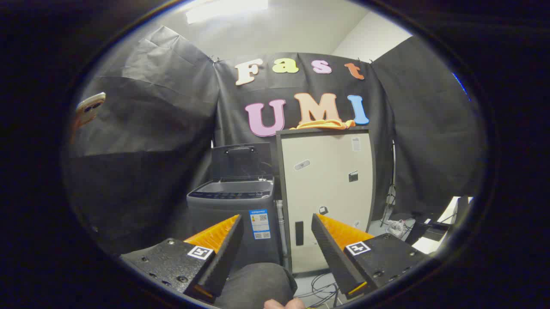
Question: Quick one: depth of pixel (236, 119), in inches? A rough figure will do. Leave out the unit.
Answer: 39

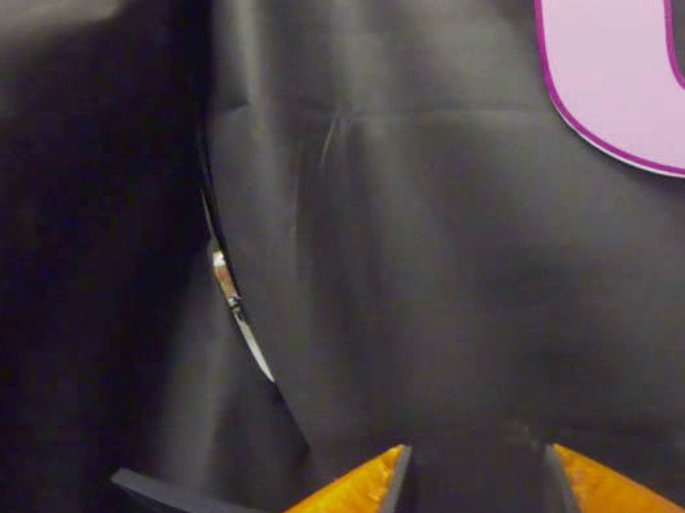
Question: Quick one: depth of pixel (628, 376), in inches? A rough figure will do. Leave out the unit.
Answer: 12

